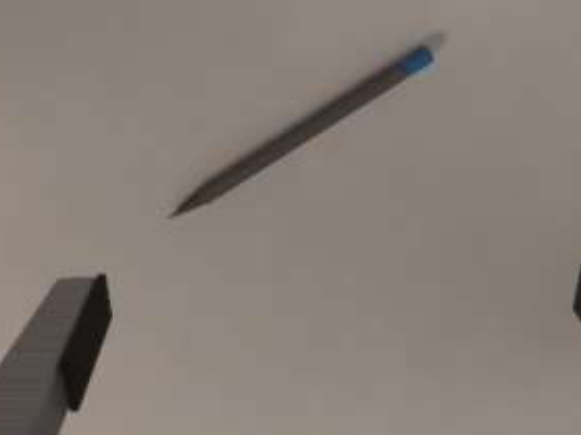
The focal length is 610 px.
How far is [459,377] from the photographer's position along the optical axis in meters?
0.33

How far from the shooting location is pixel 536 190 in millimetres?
264

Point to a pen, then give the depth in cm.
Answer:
(309,128), 22.2 cm

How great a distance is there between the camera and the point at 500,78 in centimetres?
22.8

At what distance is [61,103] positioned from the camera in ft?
0.69

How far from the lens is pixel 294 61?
0.21m
